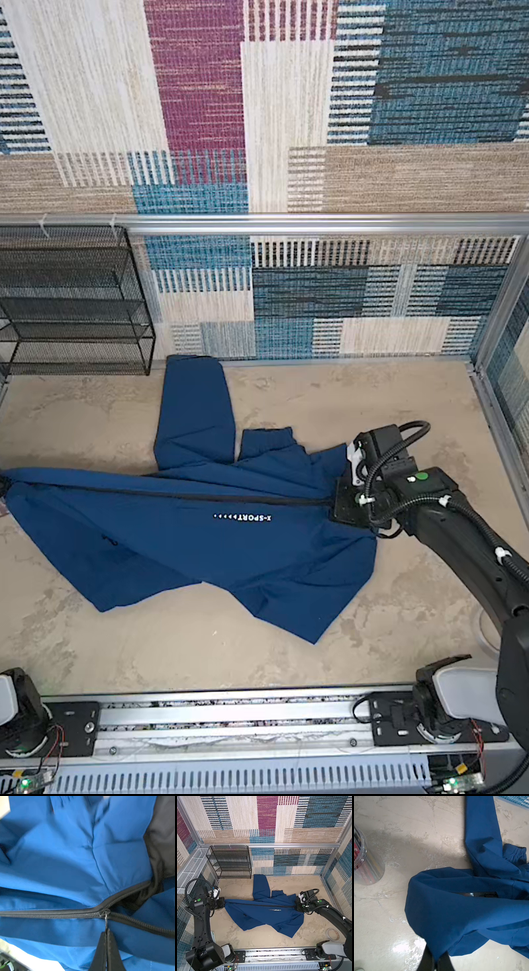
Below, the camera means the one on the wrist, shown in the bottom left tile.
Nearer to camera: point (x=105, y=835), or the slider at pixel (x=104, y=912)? That's the slider at pixel (x=104, y=912).
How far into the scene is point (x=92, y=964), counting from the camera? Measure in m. Point (x=92, y=964) sits about 0.062 m away.
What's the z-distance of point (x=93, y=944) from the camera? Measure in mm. I'd estimate 98 mm.
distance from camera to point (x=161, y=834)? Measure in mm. Roughly 131 mm.
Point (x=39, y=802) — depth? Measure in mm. The depth is 257 mm.
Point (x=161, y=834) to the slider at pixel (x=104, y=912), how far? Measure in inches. Close to 5.5 in.
